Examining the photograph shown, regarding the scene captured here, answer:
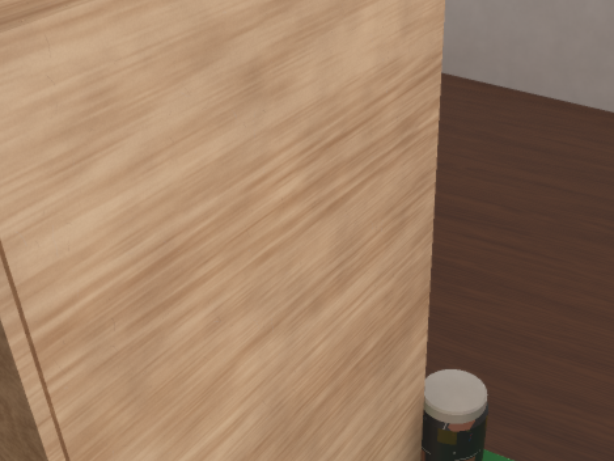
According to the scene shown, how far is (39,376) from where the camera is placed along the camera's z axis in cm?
32.5

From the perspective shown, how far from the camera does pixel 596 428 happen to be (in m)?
1.719

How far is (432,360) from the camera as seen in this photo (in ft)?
6.354

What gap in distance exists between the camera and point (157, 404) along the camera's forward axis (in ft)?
1.278

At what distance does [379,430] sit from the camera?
25.27 inches

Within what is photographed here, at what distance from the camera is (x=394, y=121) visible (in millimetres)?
514

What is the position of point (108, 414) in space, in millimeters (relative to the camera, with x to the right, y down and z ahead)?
(-90, 83, 361)

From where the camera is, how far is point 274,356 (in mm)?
470

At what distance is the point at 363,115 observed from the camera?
479 millimetres

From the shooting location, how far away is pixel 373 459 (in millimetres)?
650
